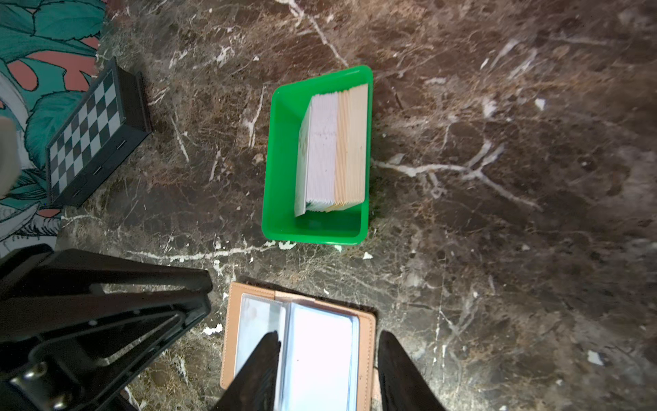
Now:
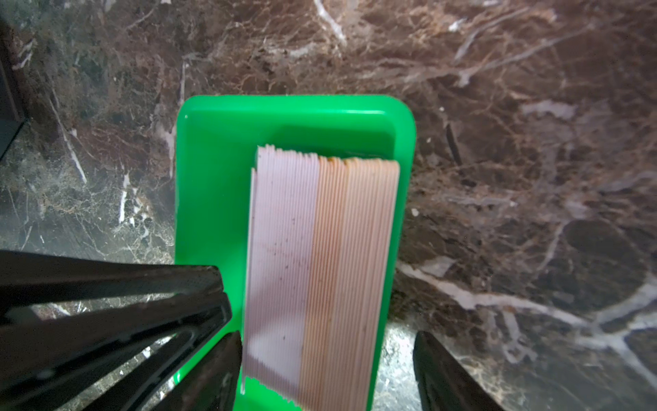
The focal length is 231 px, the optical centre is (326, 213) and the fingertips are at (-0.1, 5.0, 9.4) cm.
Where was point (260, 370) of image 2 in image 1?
[313, 191]
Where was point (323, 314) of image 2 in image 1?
[342, 152]
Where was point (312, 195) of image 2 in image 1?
[335, 105]
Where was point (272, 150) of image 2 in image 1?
[318, 95]
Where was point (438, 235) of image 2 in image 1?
[395, 143]
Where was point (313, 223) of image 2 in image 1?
[336, 115]
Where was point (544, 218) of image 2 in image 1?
[440, 125]
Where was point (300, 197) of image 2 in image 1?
[331, 108]
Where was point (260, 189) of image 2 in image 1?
[313, 110]
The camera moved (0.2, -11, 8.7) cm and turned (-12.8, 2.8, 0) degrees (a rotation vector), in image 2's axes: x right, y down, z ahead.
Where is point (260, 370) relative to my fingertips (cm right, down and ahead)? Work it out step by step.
Match in image 1: (313, 191)
Lens distortion: small
Without the rotation = (313, 191) rotated by (12.8, -2.8, 0) degrees = (301, 137)
Shift in y = 137 - 370 = -233 px
Pixels from centre = 137 - 213 = -76 px
Depth = (focal length * move down - pixels from centre * move ahead) / shift = (231 * (-11) - (-76) * 8.7) / (-233) = (-2541 - (-661.2)) / (-233) = -1879.8 / (-233) = 8.1 cm
Right of the camera ≈ -2.3 cm
Down from the camera ≈ 5.2 cm
Offset = (right, down, depth) - fingertips = (-2.3, 5.2, 8.1) - (-0.1, 5.0, 9.4) = (-2.2, 0.2, -1.3) cm
Would closing now pinch that exact spot? maybe
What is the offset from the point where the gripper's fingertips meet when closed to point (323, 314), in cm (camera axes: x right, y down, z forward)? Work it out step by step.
Match in image 1: (342, 152)
Lens distortion: small
Without the rotation = (342, 152) rotated by (12.8, -2.8, 0) degrees = (332, 92)
Shift in y = 92 - 314 = -222 px
Pixels from centre = 92 - 213 = -121 px
Depth = (focal length * move down - pixels from centre * move ahead) / shift = (231 * (-11) - (-121) * 8.7) / (-222) = (-2541 - (-1052.7)) / (-222) = -1488.3 / (-222) = 6.7 cm
Right of the camera ≈ -0.1 cm
Down from the camera ≈ 2.7 cm
Offset = (right, down, depth) - fingertips = (-0.1, 2.7, 6.7) - (-0.1, 5.0, 9.4) = (0.0, -2.3, -2.7) cm
Would closing now pinch that exact spot? no
